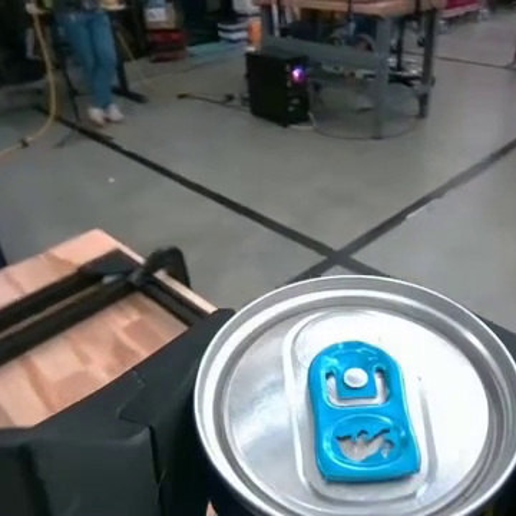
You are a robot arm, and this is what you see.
1. Fingertips to the slim blue can located at 361,402, what's the distance?
0.036 m
